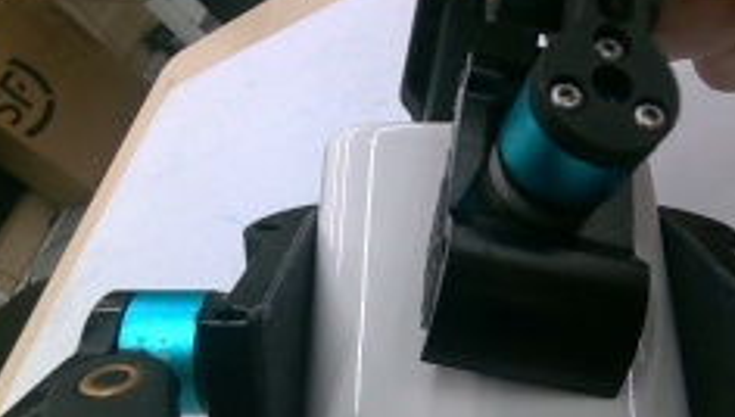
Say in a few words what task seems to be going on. Handling a glossy white object
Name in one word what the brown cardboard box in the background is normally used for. Packaging
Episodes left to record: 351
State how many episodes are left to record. 351 episodes
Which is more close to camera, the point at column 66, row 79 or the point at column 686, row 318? The point at column 686, row 318 is closer to the camera.
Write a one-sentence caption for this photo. Black robotic parts with shiny teal bands surround a glossy white object above a white tabletop.
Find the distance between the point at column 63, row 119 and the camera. Close to 266 centimetres.
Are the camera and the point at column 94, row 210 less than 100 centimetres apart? Yes
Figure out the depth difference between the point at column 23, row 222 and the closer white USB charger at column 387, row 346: Roughly 267 centimetres farther from the camera.
